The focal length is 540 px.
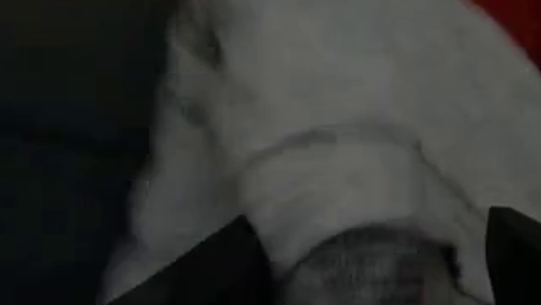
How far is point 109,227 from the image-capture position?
0.162m

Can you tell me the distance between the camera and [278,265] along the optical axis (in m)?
0.087

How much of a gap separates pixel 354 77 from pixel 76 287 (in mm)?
98

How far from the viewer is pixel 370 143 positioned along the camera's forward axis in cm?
9.9

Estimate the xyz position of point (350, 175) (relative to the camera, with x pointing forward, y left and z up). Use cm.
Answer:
(9.3, -1.4, -0.4)

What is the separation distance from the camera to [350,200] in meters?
0.089

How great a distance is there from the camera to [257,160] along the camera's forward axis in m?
0.097

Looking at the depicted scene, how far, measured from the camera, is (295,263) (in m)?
0.085

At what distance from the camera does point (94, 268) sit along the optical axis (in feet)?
0.518

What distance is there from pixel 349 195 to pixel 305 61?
0.106ft

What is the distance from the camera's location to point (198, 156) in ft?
0.427

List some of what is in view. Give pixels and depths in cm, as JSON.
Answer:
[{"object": "printed label", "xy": [362, 302], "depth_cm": 8.5}]

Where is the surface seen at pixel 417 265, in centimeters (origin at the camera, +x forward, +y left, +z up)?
(9.0, -2.5, -1.9)

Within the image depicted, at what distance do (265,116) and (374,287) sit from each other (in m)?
0.036
